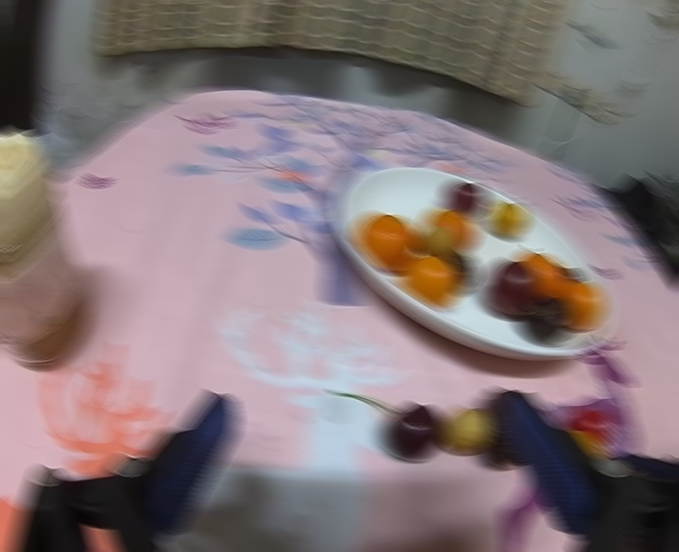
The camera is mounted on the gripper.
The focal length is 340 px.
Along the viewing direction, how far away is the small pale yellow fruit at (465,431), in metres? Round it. Roughly 0.15 m.
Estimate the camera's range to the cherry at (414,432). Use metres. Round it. Roughly 0.14 m.
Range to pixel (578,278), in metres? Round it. Roughly 0.25 m.
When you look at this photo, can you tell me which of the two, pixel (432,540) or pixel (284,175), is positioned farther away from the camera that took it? Pixel (284,175).
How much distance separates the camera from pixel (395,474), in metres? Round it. Roughly 0.14 m.
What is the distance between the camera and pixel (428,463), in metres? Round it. Roughly 0.15 m.
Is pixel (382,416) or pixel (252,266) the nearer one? Pixel (382,416).
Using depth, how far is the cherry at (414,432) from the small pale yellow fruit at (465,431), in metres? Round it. Roughly 0.03 m.
